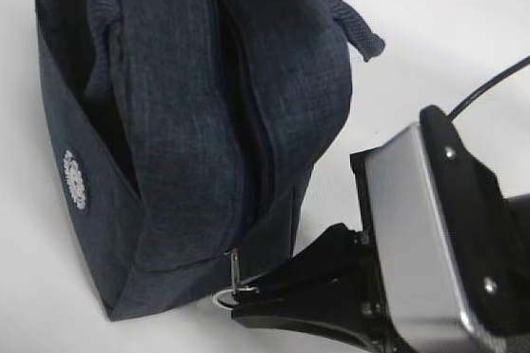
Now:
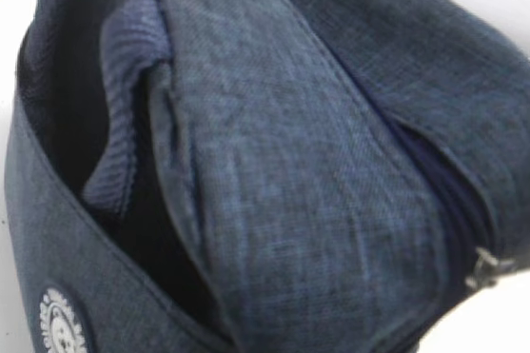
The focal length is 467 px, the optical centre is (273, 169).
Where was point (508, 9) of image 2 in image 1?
out of view
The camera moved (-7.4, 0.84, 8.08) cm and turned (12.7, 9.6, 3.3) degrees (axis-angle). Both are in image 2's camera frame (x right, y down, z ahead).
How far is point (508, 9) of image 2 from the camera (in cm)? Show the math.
Match in image 1: out of view, so can't triangulate
Depth ≈ 54.3 cm
